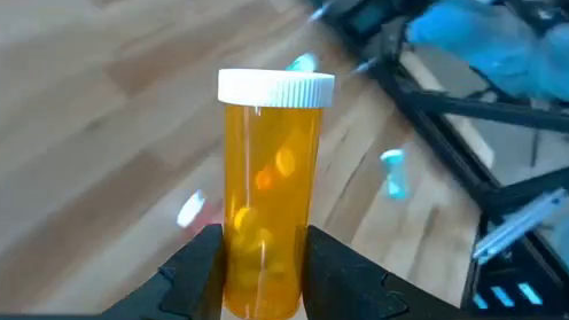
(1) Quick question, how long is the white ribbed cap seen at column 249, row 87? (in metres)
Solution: roughly 0.027 metres
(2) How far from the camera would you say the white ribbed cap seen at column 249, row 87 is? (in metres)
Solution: roughly 0.084 metres
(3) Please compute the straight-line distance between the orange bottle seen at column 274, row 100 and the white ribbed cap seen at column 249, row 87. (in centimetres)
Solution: roughly 0.6 centimetres
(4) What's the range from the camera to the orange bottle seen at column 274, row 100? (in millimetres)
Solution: roughly 84 millimetres
